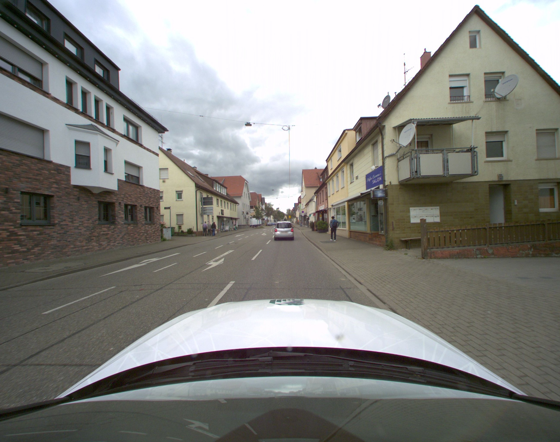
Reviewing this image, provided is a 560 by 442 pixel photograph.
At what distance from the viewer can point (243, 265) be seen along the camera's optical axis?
7.39 m

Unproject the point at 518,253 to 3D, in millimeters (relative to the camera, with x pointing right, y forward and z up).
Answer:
(8157, 7283, -1164)

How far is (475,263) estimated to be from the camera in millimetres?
6258

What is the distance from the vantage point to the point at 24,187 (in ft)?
26.7

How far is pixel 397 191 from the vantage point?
31.6 ft

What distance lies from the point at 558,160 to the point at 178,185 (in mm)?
28866

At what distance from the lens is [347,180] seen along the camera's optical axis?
15867mm

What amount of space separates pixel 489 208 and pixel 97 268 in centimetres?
1692

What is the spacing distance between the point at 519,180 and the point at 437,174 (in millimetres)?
4746

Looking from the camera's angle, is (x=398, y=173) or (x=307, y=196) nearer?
(x=398, y=173)

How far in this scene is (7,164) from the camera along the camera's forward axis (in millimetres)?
7684

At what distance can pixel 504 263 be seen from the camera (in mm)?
6250

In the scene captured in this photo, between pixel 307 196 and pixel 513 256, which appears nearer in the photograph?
pixel 513 256

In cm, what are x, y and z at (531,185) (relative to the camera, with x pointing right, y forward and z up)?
(1125, 951, 152)

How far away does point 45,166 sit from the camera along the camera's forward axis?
352 inches

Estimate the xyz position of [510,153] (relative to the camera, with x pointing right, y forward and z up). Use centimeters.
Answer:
(1039, 960, 301)

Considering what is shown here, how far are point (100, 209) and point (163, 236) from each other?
6124mm

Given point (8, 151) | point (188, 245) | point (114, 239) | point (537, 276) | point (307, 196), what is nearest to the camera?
point (537, 276)

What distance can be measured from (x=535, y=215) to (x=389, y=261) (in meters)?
8.31

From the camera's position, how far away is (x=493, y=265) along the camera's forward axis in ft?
19.8

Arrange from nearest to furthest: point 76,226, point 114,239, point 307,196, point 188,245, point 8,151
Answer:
point 8,151 → point 76,226 → point 114,239 → point 188,245 → point 307,196

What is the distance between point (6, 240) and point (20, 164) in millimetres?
2899

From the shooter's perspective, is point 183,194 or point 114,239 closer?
point 114,239
